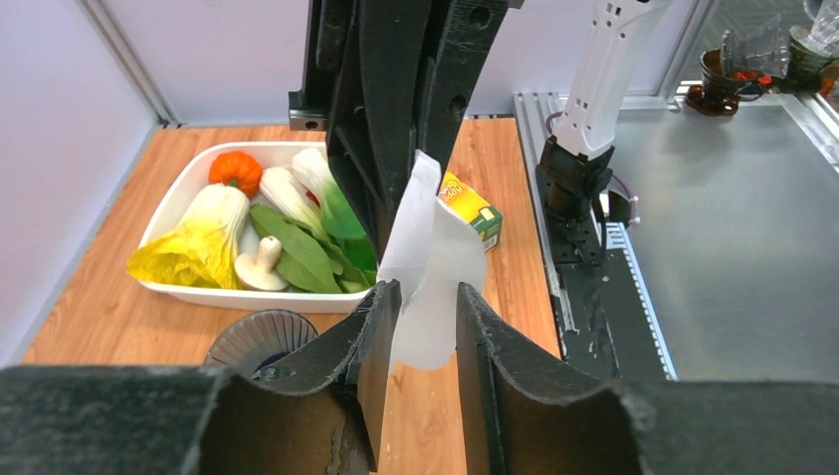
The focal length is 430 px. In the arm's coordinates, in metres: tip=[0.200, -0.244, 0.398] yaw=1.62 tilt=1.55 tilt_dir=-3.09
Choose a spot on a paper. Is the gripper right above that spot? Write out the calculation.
Paper: at (432, 259)
Spot straight below the gripper: (426, 315)
Gap right in the image ≈ 0.005 m
Gap up in the image ≈ 0.011 m
Image right, in the arm's axes = (cos(yaw), sin(yaw)) = (cos(1.62), sin(1.62)) = (-0.049, 0.999)
Image up, in the arm's axes = (-sin(yaw), cos(yaw)) = (-0.999, -0.049)
Move = gap right × image right + gap up × image up = 0.005 × (-0.049, 0.999) + 0.011 × (-0.999, -0.049) = (-0.011, 0.004) m
New position = tip + move = (0.200, -0.244) + (-0.011, 0.004) = (0.189, -0.240) m
Length of the move = √((-0.011)² + 0.004²) = 0.012 m
Lined up (within 0.02 m)? 0.012 < 0.02, so yes
